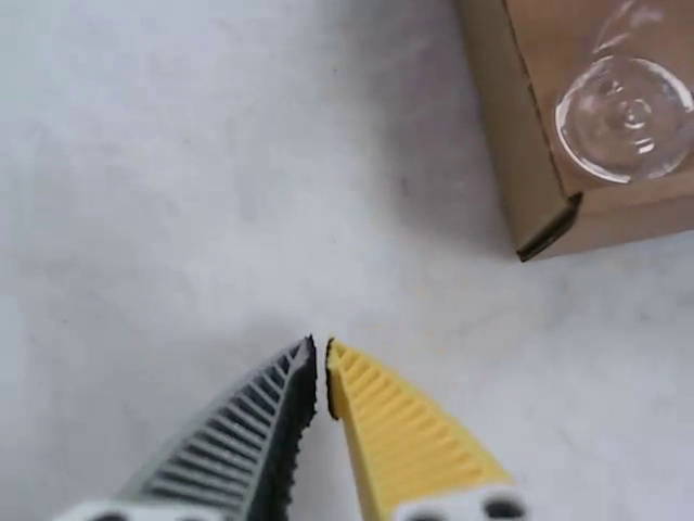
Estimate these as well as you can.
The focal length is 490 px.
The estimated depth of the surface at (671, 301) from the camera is 6.0 inches.
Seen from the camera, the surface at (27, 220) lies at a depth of 6.9 inches.
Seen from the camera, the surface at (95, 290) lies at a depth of 6.6 inches.
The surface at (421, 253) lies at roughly 6.3 inches from the camera.
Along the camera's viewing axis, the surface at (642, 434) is 5.7 inches out.
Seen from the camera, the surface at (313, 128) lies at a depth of 6.8 inches.
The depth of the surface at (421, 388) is 6.0 inches.
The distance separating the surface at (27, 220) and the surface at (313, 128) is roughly 4.2 inches.
